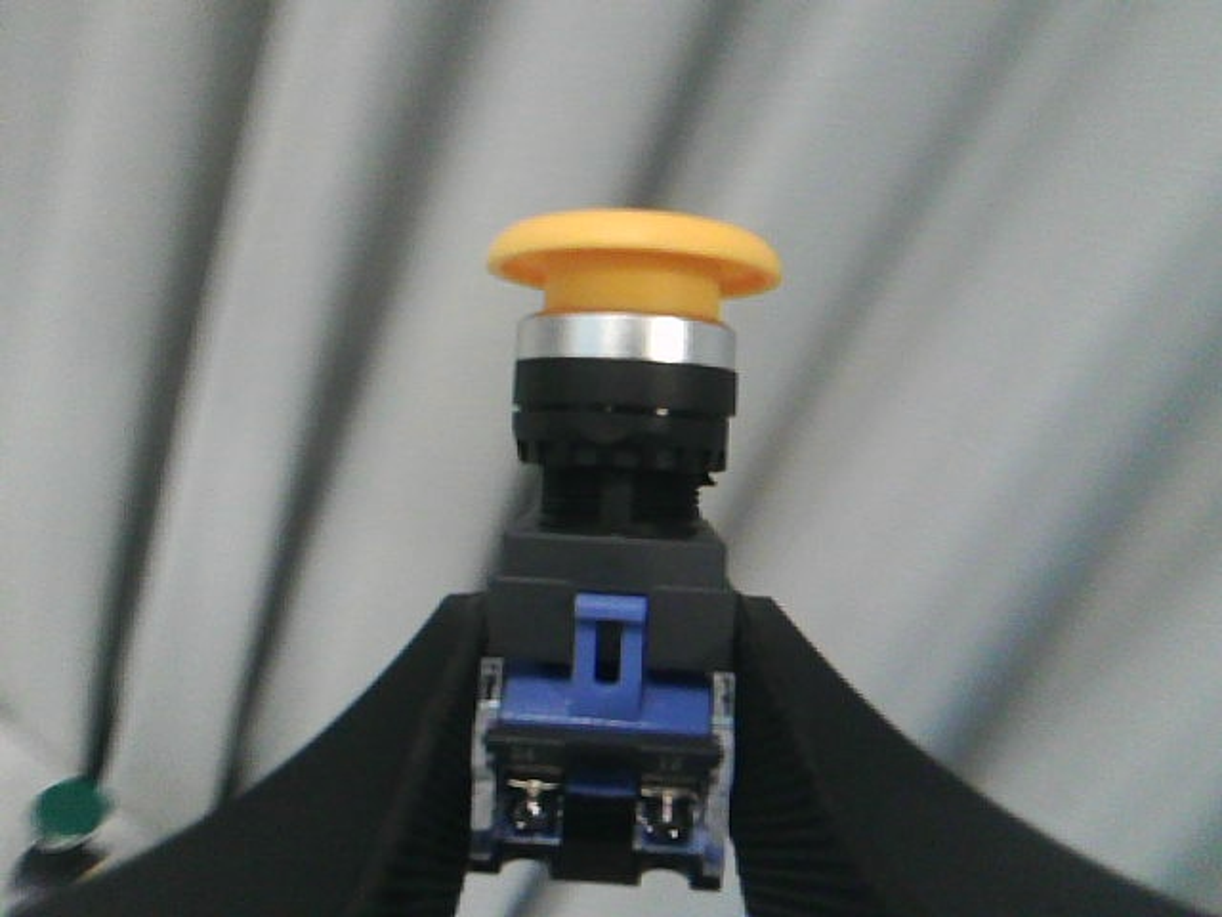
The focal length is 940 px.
- Measure longest side of the yellow button. I need it in centimeters.
- It's about 3.6 cm long.
- How much jaw opening does the yellow button require (centimeters)?
- I'd say 1.1 cm.
- What's the distance to the yellow button from the camera position (centimeters)?
- It's 11.0 cm away.
